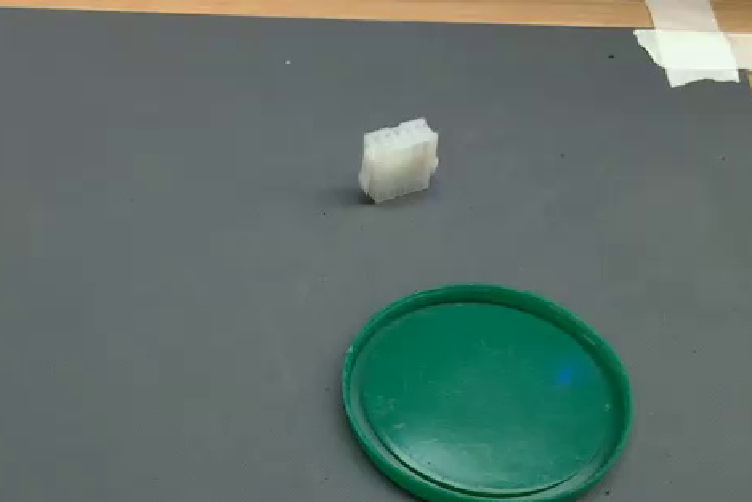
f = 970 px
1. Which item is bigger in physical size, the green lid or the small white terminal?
The green lid
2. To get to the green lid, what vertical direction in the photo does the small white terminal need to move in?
Down
